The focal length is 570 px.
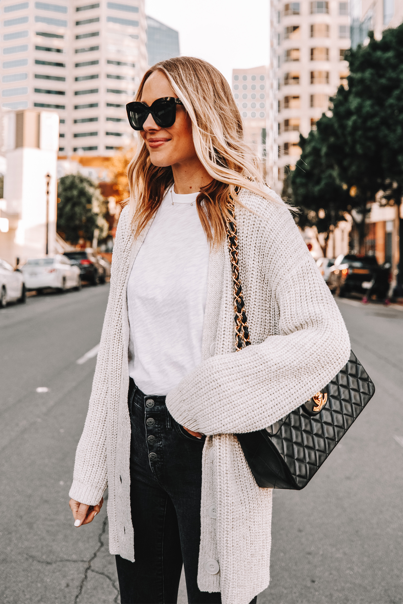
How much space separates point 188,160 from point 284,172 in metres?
1.23

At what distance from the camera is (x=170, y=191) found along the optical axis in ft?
5.82

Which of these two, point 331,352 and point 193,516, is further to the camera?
point 193,516

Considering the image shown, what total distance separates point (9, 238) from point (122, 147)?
2324 centimetres

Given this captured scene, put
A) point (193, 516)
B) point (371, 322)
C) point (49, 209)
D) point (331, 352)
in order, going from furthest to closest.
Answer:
point (49, 209) → point (371, 322) → point (193, 516) → point (331, 352)

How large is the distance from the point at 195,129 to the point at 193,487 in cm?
98

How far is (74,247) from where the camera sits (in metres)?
48.7

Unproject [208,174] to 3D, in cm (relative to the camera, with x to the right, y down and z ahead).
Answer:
(2, -37, 166)

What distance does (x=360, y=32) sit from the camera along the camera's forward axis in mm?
40375

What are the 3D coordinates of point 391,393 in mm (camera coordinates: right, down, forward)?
(2327, 1117, 6957)

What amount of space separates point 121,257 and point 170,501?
740 mm

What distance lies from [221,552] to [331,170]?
26479 millimetres

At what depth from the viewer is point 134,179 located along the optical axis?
1864 mm

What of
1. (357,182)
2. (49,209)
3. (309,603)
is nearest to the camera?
(309,603)

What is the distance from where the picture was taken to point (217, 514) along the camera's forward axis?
141 cm

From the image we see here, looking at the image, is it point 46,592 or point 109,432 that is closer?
point 109,432

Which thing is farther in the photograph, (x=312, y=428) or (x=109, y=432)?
(x=109, y=432)

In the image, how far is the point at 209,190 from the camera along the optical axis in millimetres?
1610

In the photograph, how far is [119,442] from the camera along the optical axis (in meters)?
1.68

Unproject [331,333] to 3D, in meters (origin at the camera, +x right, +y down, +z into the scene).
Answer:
(0.31, 0.07, 1.33)

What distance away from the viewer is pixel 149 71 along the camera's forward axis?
5.51 ft

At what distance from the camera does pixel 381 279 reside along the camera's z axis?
69.4 feet

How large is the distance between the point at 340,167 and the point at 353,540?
21.3 metres
